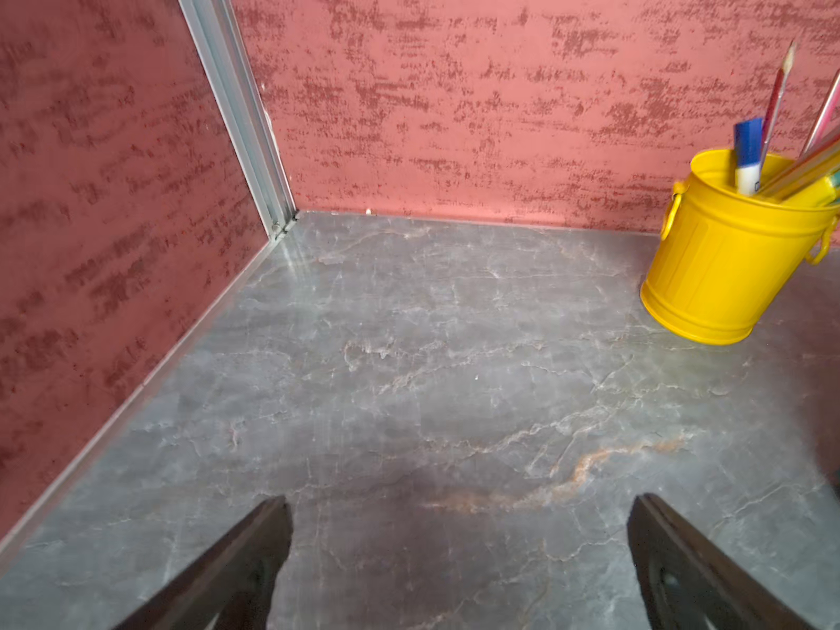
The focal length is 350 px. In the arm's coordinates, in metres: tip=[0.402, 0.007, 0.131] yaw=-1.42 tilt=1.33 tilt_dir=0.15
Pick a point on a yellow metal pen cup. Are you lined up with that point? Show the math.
Yellow metal pen cup: at (734, 245)
Where the gripper would land, going straight down: (456, 618)
Error right in the picture ≈ 0.190 m
Error up in the picture ≈ 0.172 m
Picture right, in the arm's axes = (cos(yaw), sin(yaw)) = (cos(-1.42), sin(-1.42)) = (0.150, -0.989)
Picture up, in the arm's axes = (-sin(yaw), cos(yaw)) = (0.989, 0.150)
Move = error right · picture right + error up · picture up = 0.190 · (0.150, -0.989) + 0.172 · (0.989, 0.150) = (0.199, -0.162) m
New position = tip + move = (0.402, 0.007) + (0.199, -0.162) = (0.601, -0.155) m
Length of the move = √(0.199² + (-0.162)²) = 0.257 m
Lined up (within 0.02 m)? 0.257 ≥ 0.02, so no
